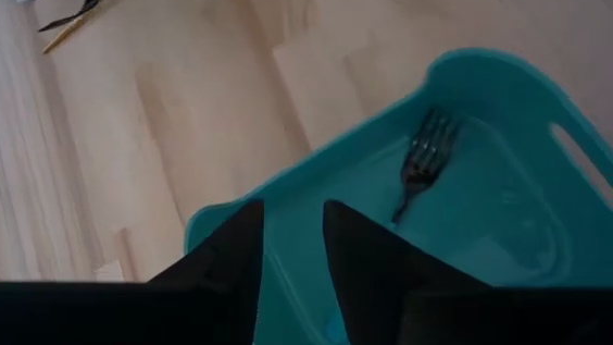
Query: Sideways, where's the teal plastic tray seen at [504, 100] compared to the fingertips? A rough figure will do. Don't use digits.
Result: Right: one hundred eight millimetres
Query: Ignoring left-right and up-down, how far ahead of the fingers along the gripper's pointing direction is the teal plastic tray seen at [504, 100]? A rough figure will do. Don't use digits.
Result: Seventy-eight millimetres
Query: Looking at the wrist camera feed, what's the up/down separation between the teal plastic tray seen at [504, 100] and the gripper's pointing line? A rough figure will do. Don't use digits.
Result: Up: twenty-three millimetres
